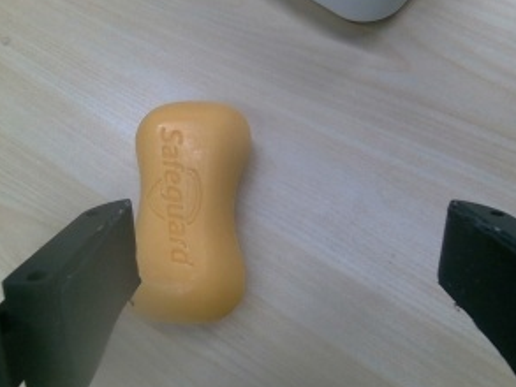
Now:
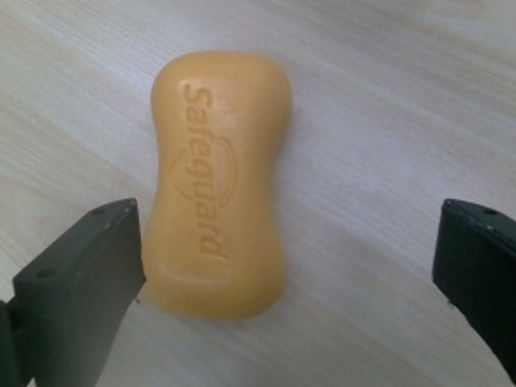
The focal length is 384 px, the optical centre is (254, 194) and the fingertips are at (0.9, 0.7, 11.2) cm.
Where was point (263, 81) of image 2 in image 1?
[225, 124]
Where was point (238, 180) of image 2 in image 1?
[203, 202]
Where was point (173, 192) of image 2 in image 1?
[150, 213]
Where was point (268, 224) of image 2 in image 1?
[229, 239]
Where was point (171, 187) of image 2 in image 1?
[149, 209]
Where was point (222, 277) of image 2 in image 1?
[189, 281]
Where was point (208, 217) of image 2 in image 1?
[178, 232]
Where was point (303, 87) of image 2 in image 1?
[263, 128]
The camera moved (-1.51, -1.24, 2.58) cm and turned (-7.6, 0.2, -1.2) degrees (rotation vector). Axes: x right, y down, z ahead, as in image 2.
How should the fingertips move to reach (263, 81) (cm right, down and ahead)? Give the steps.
In image 1: (225, 124)
Lens distortion: small
Without the rotation = (225, 124) rotated by (7.6, -0.2, 1.2) degrees = (225, 69)
Shift in x = 225 - 263 = -38 px
Pixels from centre = 225 - 254 = -29 px
Depth = (focal length * move right - pixels from centre * move ahead) / shift = (384 * (-1.51) - (-29) * 2.58) / (-38) = (-579.84 - (-74.82)) / (-38) = -505.02 / (-38) = 13.3 cm
Right of the camera = (x - centre x) * depth / focal length = (263 - 254) * 13.3 / 384 = 0.3 cm
Down from the camera = (y - centre y) * depth / focal length = (81 - 194) * 13.3 / 384 = -3.9 cm
Offset = (right, down, depth) - fingertips = (0.3, -3.9, 13.3) - (0.9, 0.7, 11.2) = (-0.6, -4.6, 2.1) cm
Between the fingers? no
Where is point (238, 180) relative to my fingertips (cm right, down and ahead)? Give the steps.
In image 1: (203, 202)
Lens distortion: small
Without the rotation = (203, 202) rotated by (7.6, -0.2, 1.2) degrees = (202, 150)
Shift in x = 202 - 238 = -36 px
Pixels from centre = 202 - 254 = -52 px
Depth = (focal length * move right - pixels from centre * move ahead) / shift = (384 * (-1.51) - (-52) * 2.58) / (-36) = (-579.84 - (-134.16)) / (-36) = -445.68 / (-36) = 12.4 cm
Right of the camera = (x - centre x) * depth / focal length = (238 - 254) * 12.4 / 384 = -0.5 cm
Down from the camera = (y - centre y) * depth / focal length = (180 - 194) * 12.4 / 384 = -0.5 cm
Offset = (right, down, depth) - fingertips = (-0.5, -0.5, 12.4) - (0.9, 0.7, 11.2) = (-1.4, -1.2, 1.2) cm
Between the fingers? maybe
